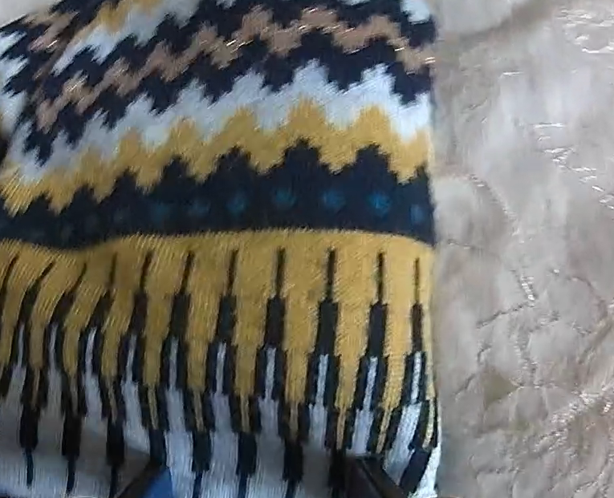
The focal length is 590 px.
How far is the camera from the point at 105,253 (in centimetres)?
16.8

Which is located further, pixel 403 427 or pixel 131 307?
pixel 131 307

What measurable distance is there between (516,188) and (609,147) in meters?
0.04

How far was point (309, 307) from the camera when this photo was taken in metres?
0.14

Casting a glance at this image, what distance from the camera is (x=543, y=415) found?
13.9 cm

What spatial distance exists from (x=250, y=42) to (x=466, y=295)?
0.10 meters

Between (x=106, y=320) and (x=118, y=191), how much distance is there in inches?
1.60

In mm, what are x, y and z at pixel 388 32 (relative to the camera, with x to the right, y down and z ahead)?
(25, -65, 172)

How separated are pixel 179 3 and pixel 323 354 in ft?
0.43

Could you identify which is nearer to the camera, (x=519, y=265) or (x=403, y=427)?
(x=403, y=427)

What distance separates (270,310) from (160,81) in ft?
0.28

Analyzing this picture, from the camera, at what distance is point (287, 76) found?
0.17 m

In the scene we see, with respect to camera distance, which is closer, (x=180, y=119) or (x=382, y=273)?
(x=382, y=273)

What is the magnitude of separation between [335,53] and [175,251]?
72mm

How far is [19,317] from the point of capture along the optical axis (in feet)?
0.55

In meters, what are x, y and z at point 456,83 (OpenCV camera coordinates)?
(0.051, -0.057, 0.195)

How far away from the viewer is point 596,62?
0.617ft

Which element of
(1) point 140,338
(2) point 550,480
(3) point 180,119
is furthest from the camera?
(3) point 180,119

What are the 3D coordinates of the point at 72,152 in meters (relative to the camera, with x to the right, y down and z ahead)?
(-0.077, -0.034, 0.188)

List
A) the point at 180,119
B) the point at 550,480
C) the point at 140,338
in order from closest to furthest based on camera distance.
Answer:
the point at 550,480 → the point at 140,338 → the point at 180,119

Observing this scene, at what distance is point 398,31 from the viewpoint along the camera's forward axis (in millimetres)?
173

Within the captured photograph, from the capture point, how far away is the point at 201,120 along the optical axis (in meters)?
0.17

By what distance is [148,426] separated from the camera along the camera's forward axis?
0.476ft
